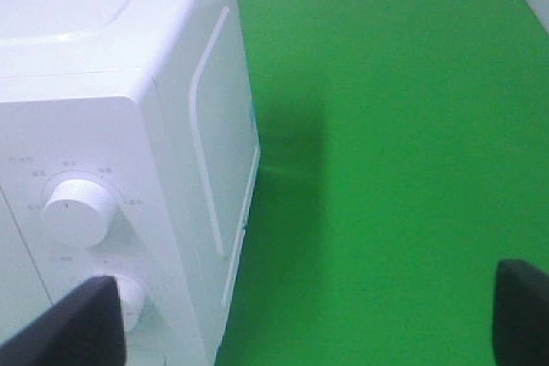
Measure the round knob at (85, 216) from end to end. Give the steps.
True span ≈ 3.5 cm
Edges: (49, 198), (108, 228)
Apparent span = sqrt((108 - 49)^2 + (228 - 198)^2) = 66 px
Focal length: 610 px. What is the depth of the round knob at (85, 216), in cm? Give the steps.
Distance = focal length * true span / apparent span = 610 * 3.5 / 66 = 32.3 cm
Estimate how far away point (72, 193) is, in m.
0.33
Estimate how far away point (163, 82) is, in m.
0.33
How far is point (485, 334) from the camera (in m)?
0.46
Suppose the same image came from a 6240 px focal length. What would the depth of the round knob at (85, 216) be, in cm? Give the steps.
Distance = focal length * true span / apparent span = 6240 * 3.5 / 66 = 330.9 cm
